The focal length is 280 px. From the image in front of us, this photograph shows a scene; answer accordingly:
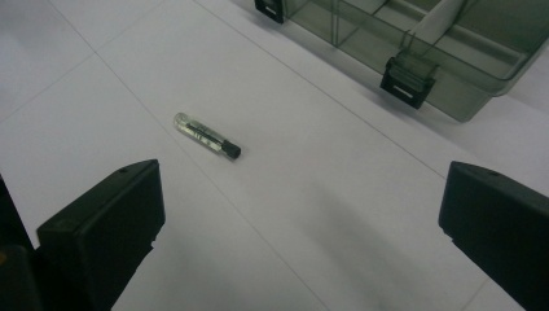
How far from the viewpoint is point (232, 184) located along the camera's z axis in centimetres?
17.2

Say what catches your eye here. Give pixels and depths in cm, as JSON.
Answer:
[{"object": "stick", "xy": [209, 136], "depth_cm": 17.9}]

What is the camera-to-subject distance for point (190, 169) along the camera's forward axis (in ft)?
0.592

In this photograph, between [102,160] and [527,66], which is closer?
[527,66]

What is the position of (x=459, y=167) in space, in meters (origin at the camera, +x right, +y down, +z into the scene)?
(0.055, 0.004, 0.083)

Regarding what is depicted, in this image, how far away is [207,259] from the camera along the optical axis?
0.512 feet

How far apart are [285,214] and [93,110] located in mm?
168

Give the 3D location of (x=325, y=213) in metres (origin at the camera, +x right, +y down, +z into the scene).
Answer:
(0.029, 0.032, 0.156)

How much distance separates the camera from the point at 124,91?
216 mm

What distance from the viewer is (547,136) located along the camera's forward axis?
15.3 centimetres

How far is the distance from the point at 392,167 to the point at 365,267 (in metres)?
0.057

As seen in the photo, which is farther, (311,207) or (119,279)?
(311,207)

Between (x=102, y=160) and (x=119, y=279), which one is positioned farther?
(x=102, y=160)

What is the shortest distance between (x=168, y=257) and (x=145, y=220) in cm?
9.3

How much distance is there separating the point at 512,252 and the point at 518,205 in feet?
0.040

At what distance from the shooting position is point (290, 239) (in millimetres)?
154

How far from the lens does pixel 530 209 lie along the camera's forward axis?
0.209ft

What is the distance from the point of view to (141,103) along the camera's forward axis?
20.9 centimetres
